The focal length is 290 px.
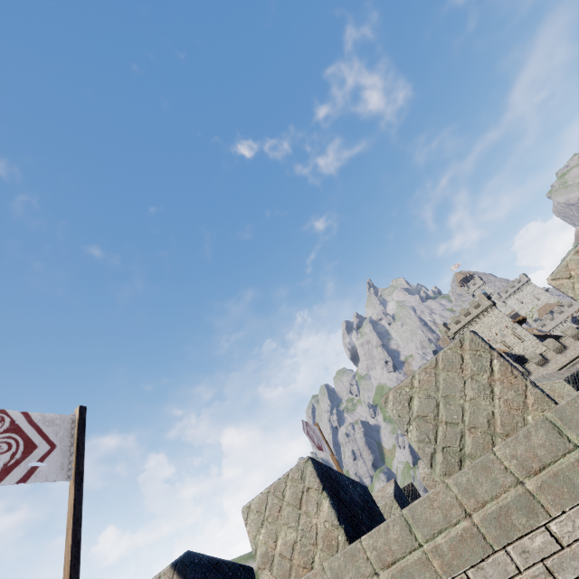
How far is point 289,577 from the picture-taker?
3.39 metres

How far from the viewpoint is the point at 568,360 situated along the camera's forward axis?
41.3m

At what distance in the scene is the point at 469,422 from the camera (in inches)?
117

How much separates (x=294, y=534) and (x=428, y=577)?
1.61 meters

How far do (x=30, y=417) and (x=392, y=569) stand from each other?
7044 millimetres

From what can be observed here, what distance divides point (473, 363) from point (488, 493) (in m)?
1.19

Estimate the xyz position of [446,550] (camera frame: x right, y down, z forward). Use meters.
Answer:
(1.36, 2.27, 2.51)

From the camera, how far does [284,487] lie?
3.82 m

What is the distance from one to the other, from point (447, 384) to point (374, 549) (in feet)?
5.84

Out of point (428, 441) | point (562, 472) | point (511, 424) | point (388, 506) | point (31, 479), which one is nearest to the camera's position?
point (562, 472)

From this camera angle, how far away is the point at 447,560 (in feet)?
8.16

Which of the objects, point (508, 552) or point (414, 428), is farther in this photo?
point (414, 428)

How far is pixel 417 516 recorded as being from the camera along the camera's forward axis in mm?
2711

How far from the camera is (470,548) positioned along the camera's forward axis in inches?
95.8

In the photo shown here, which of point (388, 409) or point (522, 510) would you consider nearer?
point (522, 510)

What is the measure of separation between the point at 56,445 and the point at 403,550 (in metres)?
6.73

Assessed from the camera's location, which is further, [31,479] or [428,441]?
[31,479]

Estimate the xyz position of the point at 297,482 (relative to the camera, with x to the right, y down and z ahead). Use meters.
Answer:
(0.10, 2.50, 3.75)

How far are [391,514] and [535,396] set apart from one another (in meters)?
10.7

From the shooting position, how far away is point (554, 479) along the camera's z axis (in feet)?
7.59

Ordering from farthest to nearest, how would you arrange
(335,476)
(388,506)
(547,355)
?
1. (547,355)
2. (388,506)
3. (335,476)

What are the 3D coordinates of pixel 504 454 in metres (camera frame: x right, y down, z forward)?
(1.88, 1.44, 2.53)

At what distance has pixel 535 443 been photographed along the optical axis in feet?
8.03
